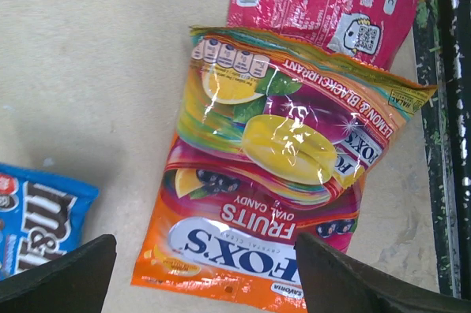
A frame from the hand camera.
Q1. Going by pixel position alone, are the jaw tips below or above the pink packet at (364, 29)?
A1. In the shot, the jaw tips are below the pink packet at (364, 29).

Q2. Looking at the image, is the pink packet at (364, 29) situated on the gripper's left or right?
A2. I'm going with right.

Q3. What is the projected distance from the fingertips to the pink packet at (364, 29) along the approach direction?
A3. About 92 millimeters along the axis.

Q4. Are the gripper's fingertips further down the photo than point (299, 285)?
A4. No.

